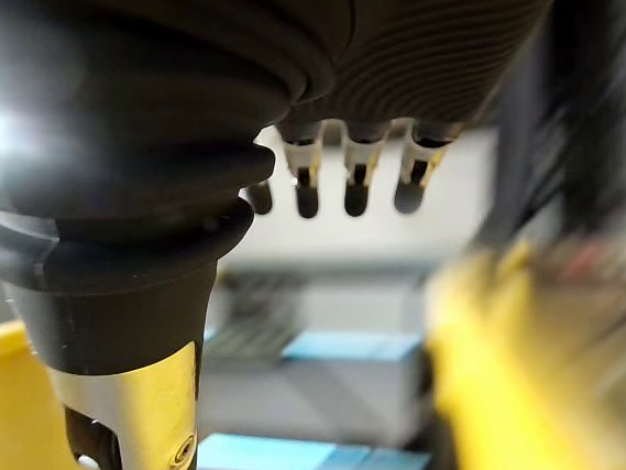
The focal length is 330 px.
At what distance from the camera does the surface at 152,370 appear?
7 cm

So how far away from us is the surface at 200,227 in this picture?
6 cm

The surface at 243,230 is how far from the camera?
7 cm

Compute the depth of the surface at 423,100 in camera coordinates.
8 cm

